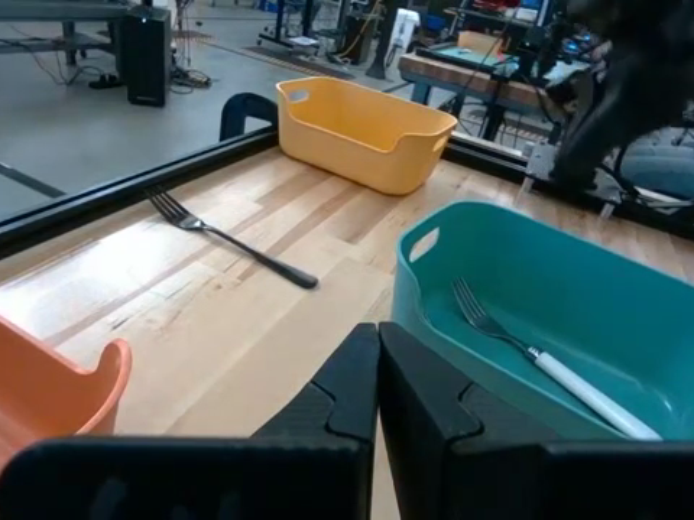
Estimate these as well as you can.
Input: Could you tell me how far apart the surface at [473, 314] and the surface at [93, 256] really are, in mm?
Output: 288 millimetres
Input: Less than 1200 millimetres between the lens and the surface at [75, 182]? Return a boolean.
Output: false
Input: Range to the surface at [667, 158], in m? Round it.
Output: 1.65 metres
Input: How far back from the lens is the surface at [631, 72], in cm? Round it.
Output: 32 centimetres
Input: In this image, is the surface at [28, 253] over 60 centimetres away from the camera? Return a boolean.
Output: false
